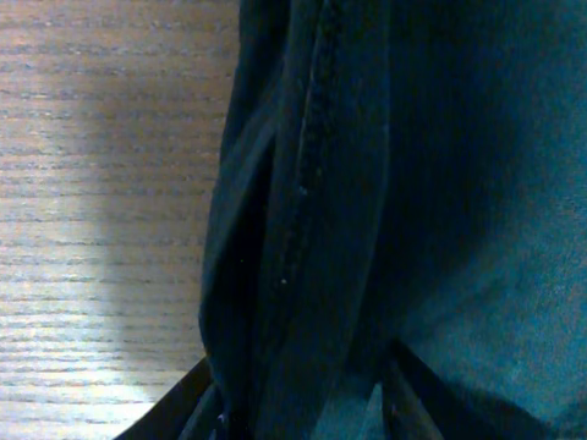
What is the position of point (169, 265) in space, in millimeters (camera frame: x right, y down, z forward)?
(-28, 10, 91)

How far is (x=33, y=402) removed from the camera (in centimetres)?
10.0

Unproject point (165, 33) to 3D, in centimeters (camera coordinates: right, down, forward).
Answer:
(-2.5, -3.7, 7.8)

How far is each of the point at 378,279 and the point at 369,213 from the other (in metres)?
0.017

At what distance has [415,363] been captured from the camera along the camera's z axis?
78 mm

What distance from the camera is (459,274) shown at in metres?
0.091

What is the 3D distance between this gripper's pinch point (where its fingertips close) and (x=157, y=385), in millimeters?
36

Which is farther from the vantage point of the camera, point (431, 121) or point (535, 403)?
point (535, 403)

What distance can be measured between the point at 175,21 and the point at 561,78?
79 mm

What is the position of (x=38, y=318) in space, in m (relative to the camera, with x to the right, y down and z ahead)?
(-0.060, 0.023, 0.094)

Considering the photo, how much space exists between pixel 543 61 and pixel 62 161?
0.333 feet

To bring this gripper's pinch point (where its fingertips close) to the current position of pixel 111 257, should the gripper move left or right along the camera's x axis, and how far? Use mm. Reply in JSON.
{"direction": "left", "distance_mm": 42}

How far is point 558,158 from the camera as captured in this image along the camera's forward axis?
0.085 meters

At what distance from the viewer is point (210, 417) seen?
7.1 cm

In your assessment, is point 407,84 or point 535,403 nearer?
point 407,84

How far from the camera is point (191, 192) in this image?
3.41 inches

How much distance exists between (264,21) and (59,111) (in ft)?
0.151

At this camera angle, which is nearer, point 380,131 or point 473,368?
point 380,131

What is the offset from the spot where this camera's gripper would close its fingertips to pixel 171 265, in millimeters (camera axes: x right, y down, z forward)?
(-29, -23, -4)

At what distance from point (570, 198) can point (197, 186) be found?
8.3 centimetres

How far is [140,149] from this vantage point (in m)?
0.084

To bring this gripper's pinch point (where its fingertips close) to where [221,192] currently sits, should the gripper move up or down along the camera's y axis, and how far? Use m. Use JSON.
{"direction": "up", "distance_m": 0.040}

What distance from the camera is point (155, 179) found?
0.086 m

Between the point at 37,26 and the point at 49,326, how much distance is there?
0.066m

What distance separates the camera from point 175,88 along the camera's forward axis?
8.1 cm
